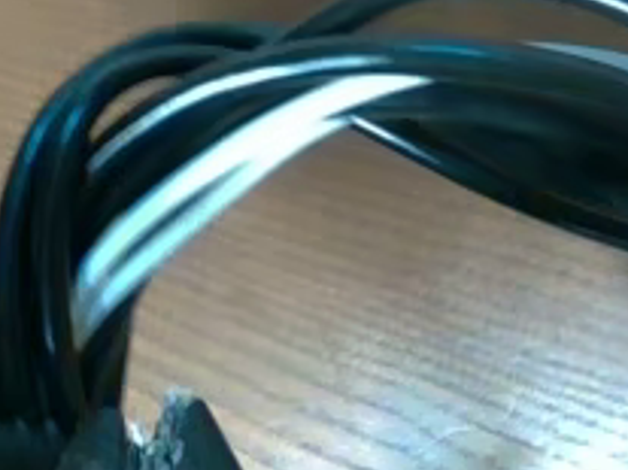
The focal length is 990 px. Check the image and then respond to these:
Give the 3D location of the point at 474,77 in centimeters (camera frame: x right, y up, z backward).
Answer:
(1.6, 1.7, -10.9)

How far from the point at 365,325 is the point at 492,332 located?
0.100 feet

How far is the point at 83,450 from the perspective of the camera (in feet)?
0.284

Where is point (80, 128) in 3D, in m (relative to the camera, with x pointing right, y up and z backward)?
(-0.029, 0.013, -0.118)

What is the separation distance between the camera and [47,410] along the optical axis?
116 millimetres

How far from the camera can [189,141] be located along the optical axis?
0.381 feet

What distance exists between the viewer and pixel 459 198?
0.235 meters

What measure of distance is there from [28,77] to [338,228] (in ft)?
0.393

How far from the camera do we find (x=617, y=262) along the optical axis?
21.9 centimetres

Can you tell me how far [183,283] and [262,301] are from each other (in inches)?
1.01

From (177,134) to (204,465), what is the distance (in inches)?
1.76

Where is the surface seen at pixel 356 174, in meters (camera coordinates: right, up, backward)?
(0.009, 0.015, -0.248)

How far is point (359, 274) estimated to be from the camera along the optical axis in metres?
0.247

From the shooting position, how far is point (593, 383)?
22.2cm

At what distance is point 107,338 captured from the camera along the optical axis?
12.1cm

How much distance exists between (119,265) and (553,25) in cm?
13.9

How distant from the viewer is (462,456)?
0.772 ft
